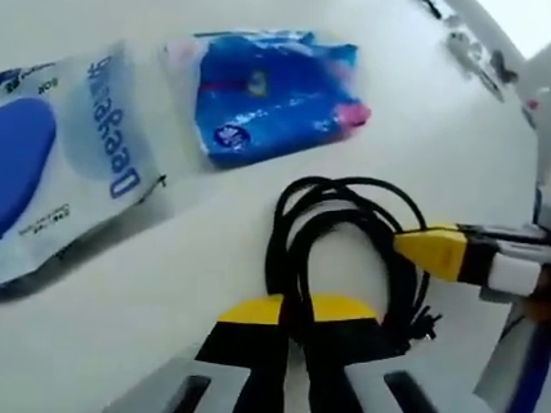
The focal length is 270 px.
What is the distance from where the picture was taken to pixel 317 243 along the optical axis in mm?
155

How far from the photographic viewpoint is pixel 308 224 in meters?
0.153

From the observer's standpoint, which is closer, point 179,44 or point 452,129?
point 179,44

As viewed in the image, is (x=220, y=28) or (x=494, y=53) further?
(x=494, y=53)

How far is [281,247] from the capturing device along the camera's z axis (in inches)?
5.61

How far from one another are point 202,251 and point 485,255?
15.2 cm

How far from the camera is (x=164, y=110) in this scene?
14.3cm

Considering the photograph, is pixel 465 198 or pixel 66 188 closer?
pixel 66 188

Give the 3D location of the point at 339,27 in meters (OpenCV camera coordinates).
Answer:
(0.072, -0.203, 0.258)

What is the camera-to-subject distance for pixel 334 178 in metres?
0.176

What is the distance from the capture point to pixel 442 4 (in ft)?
2.791

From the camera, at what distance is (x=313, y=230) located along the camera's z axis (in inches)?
5.96

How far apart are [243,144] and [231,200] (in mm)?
32

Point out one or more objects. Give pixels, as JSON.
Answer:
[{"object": "looped black cable", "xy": [344, 247]}]

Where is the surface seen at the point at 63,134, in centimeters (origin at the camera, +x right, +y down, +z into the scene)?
(-10.8, -3.3, 10.4)

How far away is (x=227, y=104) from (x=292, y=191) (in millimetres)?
63

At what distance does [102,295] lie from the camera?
10.2cm

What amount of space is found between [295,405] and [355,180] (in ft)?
0.471
